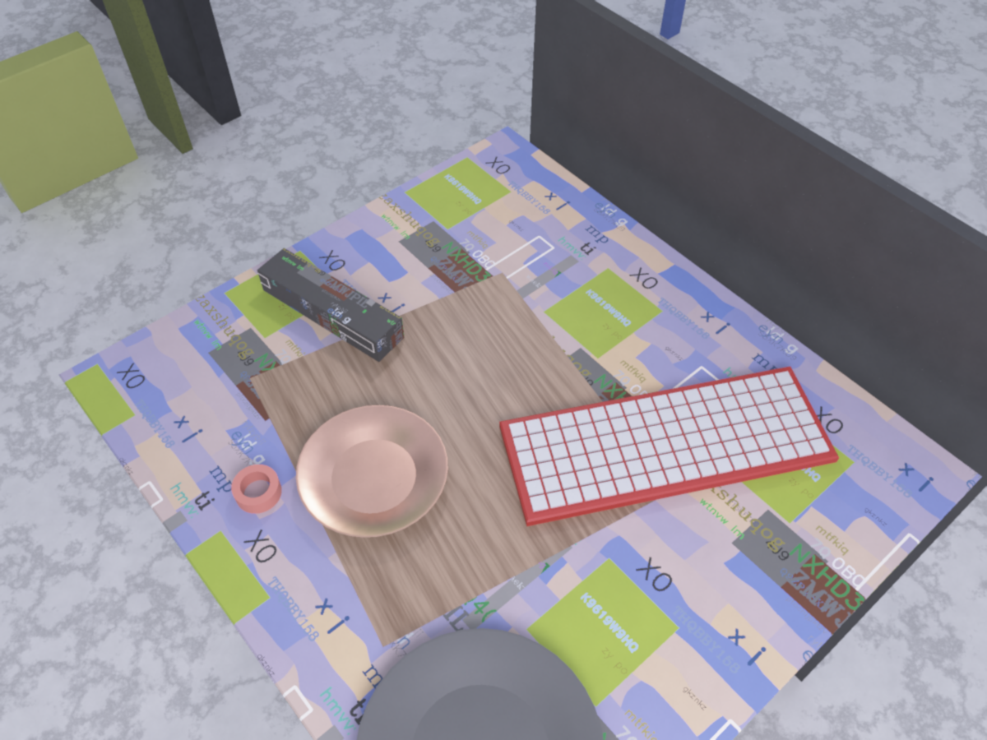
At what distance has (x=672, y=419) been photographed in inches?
39.16

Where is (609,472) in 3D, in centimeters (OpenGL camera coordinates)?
(12.6, -11.2, -95.4)

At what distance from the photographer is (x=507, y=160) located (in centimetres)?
128.2

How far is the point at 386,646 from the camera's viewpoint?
858 millimetres

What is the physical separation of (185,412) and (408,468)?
27.5 centimetres

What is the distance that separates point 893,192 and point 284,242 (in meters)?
1.752

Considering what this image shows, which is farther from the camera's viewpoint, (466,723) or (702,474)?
(702,474)

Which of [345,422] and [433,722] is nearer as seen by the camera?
[433,722]

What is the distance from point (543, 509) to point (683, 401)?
21.6 cm

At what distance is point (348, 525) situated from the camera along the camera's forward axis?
3.008 feet

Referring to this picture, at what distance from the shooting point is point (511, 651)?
83.7 centimetres

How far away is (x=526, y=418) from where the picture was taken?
3.276 feet

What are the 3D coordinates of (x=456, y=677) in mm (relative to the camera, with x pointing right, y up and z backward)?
(-36, -293, -833)

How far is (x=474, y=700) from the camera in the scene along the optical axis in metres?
0.824

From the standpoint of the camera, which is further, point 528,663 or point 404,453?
point 404,453

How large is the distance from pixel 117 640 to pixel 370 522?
3.522 ft

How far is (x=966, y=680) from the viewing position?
1683 mm
